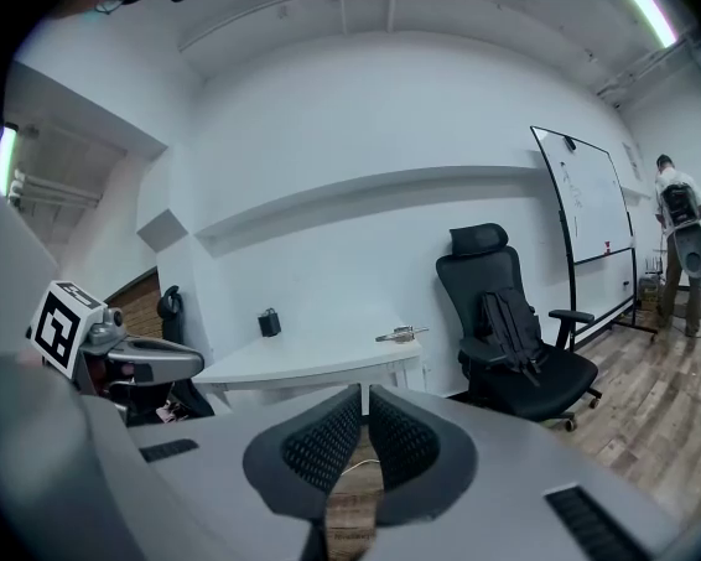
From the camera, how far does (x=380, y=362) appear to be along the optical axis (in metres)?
0.504

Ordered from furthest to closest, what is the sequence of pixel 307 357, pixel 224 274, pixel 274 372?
pixel 224 274
pixel 307 357
pixel 274 372

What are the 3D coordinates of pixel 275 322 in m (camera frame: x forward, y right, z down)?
(1.135, -0.476, 0.263)

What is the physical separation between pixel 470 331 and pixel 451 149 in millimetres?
1072

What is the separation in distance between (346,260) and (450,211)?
0.739 metres

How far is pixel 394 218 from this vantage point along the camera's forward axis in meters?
1.103

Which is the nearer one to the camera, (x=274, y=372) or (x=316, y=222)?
(x=274, y=372)

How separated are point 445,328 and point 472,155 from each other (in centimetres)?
111.8

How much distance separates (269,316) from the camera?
1094mm

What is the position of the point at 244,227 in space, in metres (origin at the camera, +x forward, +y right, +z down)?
(1.184, -0.723, -0.366)

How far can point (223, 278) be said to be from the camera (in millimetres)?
1209

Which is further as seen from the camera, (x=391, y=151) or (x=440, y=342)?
(x=440, y=342)

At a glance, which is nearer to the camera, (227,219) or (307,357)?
(307,357)

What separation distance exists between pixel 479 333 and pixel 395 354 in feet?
2.053

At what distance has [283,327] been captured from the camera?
3.871 feet

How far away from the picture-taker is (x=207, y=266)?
44.89 inches

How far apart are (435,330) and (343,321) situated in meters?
0.588

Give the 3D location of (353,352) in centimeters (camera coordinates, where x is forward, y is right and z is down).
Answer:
(57.5, 0.8, 23.0)

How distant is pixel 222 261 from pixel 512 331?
1818 millimetres

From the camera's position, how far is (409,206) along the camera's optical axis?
1093 millimetres

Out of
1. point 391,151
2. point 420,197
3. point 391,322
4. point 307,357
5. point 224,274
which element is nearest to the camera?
point 307,357

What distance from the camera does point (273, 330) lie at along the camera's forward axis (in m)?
1.093

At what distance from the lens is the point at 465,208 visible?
106.4 centimetres
